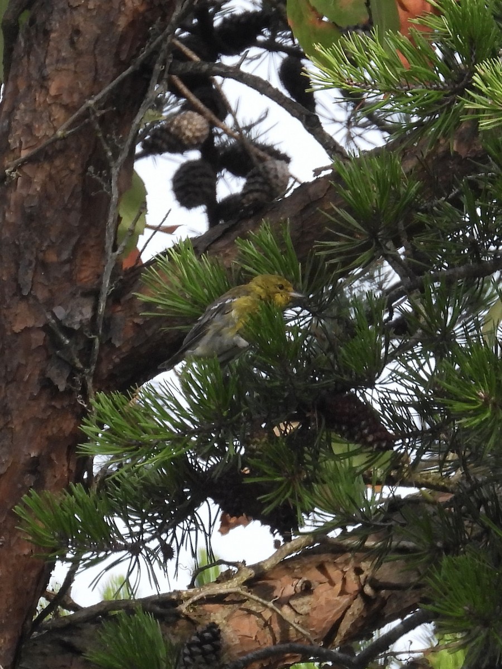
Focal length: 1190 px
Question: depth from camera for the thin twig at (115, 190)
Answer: Roughly 38.9 inches

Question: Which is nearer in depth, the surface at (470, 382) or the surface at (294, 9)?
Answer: The surface at (470, 382)

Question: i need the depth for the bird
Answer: Roughly 32.6 inches

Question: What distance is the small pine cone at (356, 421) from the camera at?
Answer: Roughly 29.5 inches

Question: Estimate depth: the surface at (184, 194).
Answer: Roughly 45.3 inches

